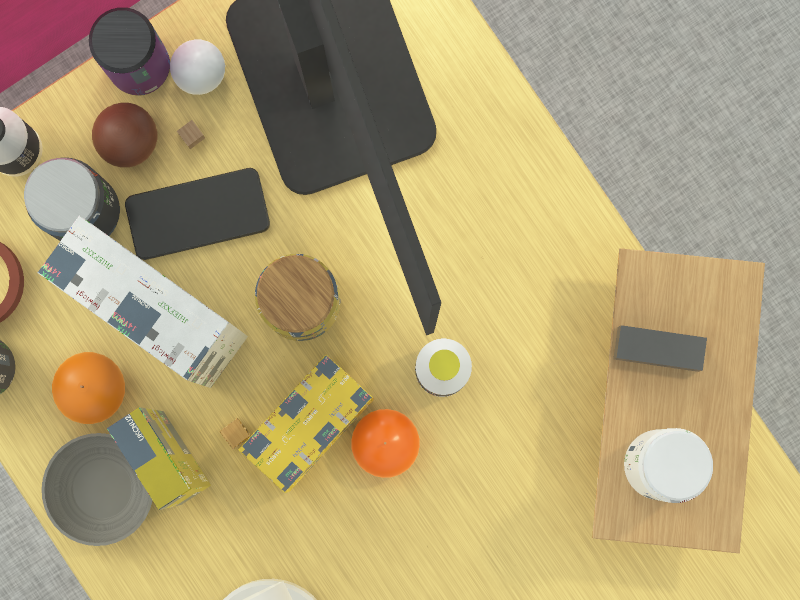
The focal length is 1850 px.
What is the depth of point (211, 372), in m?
1.83
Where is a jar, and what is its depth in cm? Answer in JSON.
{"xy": [668, 465], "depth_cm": 165.8}
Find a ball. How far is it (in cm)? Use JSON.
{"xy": [124, 135], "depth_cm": 186.7}
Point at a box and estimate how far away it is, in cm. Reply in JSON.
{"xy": [306, 424], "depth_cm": 183.3}
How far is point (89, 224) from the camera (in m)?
1.72
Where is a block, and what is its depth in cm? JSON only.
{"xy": [235, 433], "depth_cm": 189.2}
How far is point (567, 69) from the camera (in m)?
2.73
